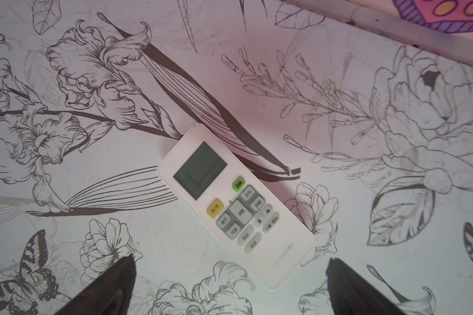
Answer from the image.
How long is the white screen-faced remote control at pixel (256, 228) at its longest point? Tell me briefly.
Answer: Somewhere around 13.1 cm.
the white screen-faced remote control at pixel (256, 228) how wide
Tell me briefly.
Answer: Around 5.4 cm, I'd say.
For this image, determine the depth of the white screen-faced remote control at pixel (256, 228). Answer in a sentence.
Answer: It's 15.6 cm away.
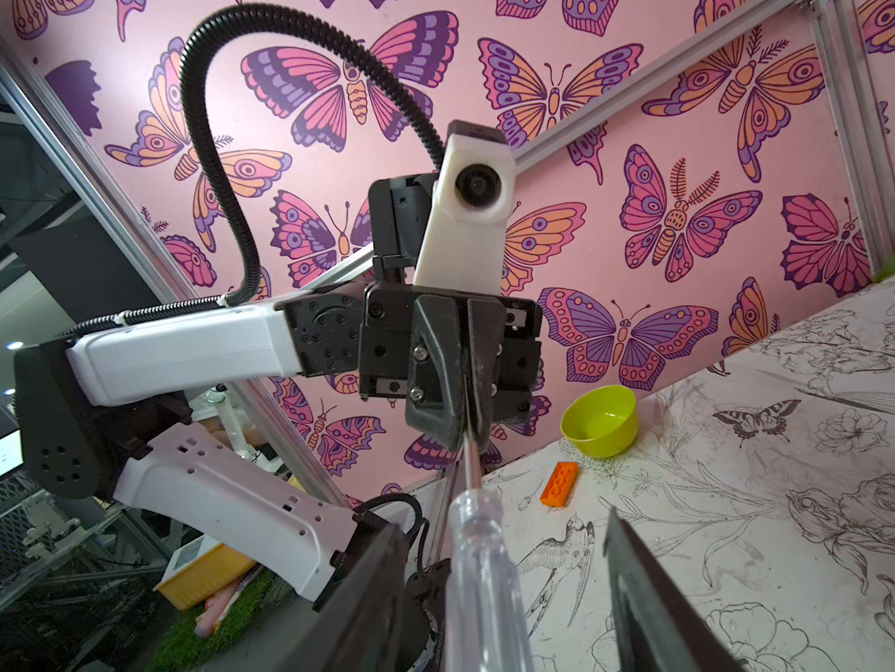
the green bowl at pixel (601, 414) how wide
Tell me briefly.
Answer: Around 10.4 cm, I'd say.
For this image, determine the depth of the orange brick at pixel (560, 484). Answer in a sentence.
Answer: It's 50.7 cm away.
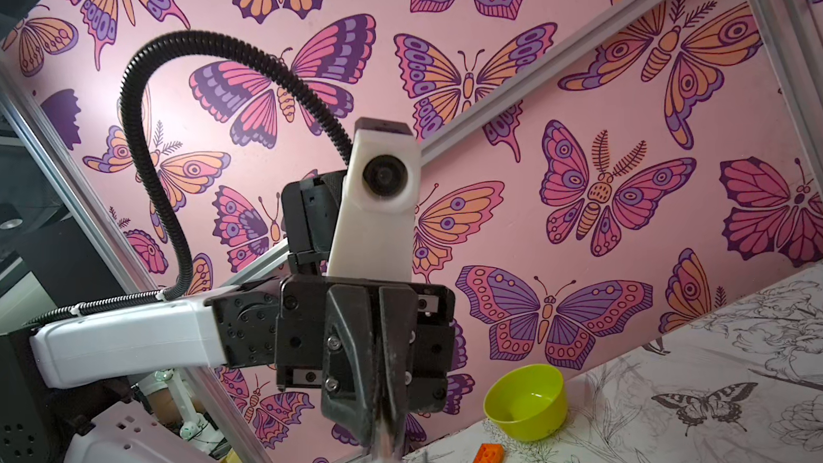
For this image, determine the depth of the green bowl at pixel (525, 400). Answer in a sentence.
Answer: It's 51.5 cm away.
